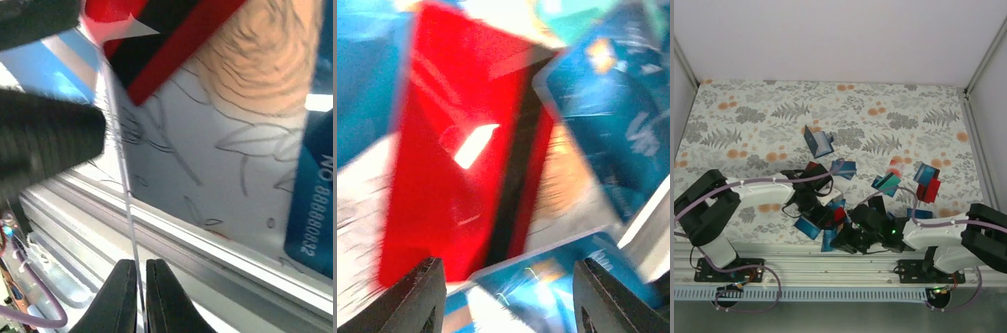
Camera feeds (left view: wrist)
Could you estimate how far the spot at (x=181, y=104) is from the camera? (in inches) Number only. 3.2
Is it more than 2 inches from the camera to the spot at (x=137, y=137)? Yes
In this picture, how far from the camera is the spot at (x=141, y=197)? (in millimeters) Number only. 115
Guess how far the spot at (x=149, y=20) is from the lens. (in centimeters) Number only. 7.5
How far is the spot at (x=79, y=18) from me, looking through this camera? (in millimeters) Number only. 88
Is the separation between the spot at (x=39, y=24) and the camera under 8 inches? Yes
